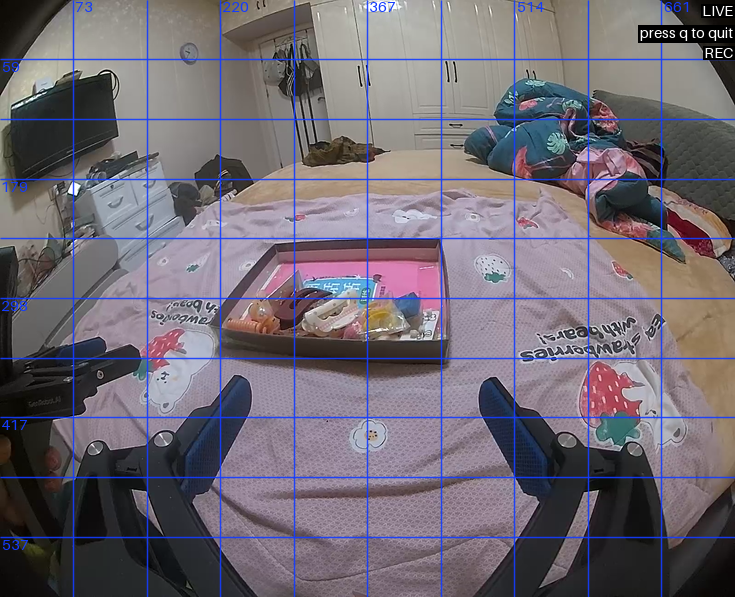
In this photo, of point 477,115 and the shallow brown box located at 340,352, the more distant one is point 477,115.
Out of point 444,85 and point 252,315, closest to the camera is point 252,315.
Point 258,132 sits 2.8 m from the camera.
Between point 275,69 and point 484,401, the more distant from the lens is point 275,69.
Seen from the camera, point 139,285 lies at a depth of 0.5 m.
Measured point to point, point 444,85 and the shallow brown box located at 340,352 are 2.7 m apart.
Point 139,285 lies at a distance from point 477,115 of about 2.8 m.
